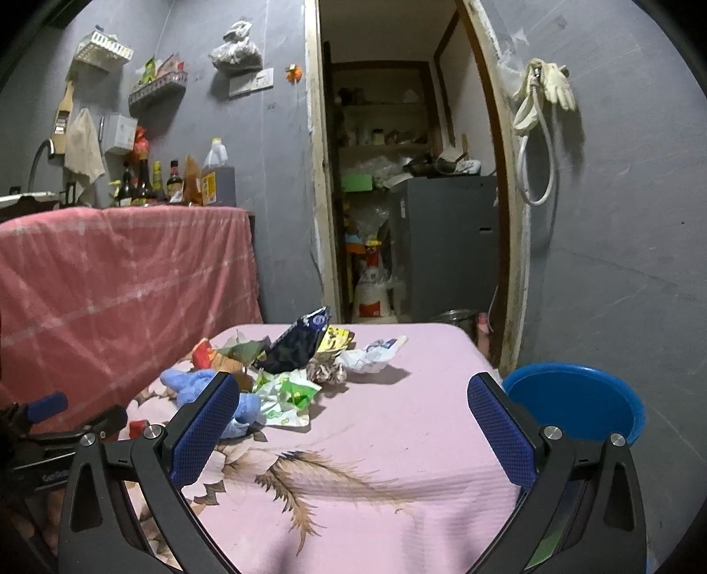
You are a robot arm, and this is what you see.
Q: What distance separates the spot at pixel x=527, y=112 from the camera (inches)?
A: 23.9
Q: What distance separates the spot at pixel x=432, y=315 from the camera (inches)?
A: 51.8
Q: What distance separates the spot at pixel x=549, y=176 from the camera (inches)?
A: 27.4
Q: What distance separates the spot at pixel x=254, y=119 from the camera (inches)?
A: 29.8
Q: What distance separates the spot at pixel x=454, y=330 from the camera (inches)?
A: 17.0
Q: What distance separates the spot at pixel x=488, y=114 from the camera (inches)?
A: 32.6
